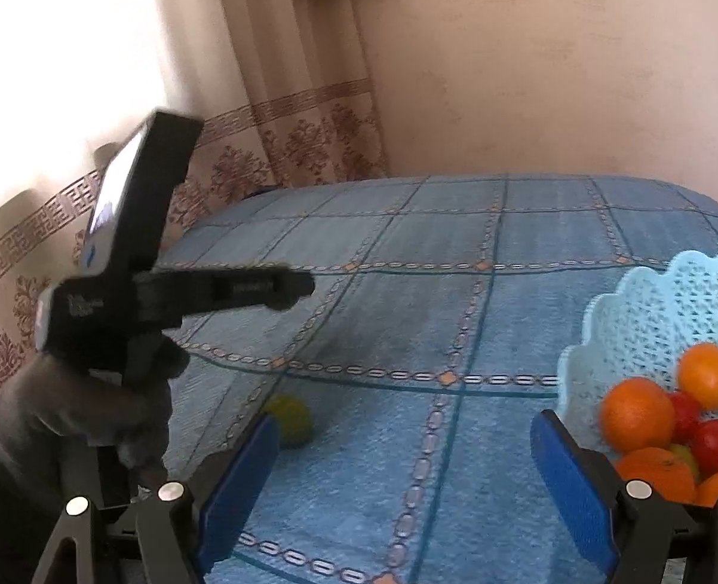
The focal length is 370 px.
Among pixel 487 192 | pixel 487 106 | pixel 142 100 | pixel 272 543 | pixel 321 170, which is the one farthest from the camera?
pixel 487 106

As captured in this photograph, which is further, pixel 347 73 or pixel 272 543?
pixel 347 73

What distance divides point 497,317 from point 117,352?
23.5 centimetres

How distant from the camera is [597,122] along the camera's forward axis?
33.24 inches

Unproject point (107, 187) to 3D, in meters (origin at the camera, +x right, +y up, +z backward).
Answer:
(-0.135, 0.057, -0.156)

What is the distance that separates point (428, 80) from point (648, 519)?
1.219 meters

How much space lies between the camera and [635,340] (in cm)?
16.1

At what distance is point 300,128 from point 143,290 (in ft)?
2.690

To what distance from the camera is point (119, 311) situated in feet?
0.409

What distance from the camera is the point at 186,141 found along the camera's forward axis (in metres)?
0.153

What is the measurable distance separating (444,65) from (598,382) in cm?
112.5

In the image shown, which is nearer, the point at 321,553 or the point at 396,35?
the point at 321,553

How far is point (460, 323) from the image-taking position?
10.08 inches

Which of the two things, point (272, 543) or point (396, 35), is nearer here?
point (272, 543)

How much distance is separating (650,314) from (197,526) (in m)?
0.231

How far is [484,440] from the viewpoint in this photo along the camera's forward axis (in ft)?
0.574

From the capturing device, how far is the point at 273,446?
0.106m

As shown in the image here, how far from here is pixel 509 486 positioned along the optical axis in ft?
0.487

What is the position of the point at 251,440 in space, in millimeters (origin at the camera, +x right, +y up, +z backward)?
(-31, -40, -94)

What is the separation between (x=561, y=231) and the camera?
0.323m

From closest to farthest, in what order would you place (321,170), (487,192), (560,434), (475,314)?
(560,434)
(475,314)
(487,192)
(321,170)

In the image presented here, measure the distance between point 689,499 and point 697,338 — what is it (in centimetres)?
12.6

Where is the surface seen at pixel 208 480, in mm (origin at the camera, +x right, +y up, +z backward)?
(-38, -44, -75)
